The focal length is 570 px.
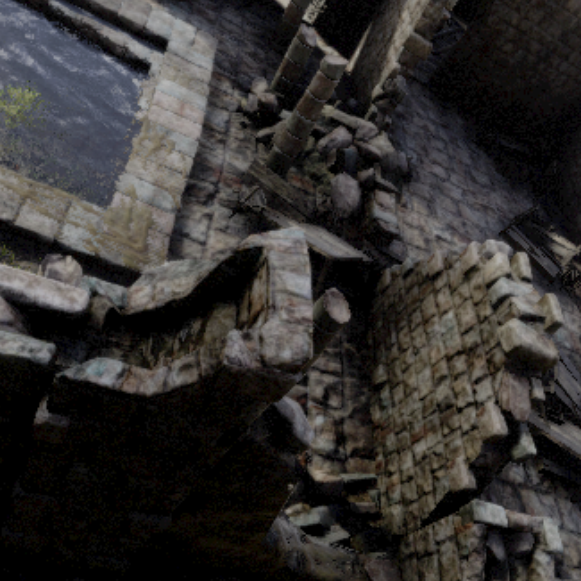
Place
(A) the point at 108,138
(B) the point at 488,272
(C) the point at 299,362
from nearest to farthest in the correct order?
1. (C) the point at 299,362
2. (B) the point at 488,272
3. (A) the point at 108,138

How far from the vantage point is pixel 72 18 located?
51.7 ft

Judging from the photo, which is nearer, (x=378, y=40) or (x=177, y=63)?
(x=177, y=63)

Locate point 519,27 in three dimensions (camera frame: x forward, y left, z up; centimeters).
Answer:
(2174, -818, 917)

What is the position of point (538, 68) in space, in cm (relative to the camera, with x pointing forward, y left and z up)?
(2273, -938, 815)

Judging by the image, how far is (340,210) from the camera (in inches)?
600

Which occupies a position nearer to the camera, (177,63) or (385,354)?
(385,354)

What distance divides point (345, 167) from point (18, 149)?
804 centimetres

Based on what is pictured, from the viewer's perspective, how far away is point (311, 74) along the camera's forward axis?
19696mm

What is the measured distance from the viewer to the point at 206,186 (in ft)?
44.5

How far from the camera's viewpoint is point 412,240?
16283 millimetres

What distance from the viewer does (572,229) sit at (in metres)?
21.9

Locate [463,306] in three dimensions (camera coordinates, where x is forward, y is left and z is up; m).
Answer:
(9.86, -3.00, -0.33)

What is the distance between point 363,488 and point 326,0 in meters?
17.5

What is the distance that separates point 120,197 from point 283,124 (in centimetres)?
574

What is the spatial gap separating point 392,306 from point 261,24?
40.9 ft

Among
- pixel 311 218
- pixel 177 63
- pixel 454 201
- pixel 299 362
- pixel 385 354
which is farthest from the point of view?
pixel 454 201

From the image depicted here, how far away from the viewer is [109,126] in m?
13.8

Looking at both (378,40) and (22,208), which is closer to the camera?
(22,208)

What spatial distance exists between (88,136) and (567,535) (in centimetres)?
1368

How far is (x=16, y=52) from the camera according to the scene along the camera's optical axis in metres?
13.9

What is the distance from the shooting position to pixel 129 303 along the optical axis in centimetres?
466

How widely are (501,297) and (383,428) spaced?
11.5ft
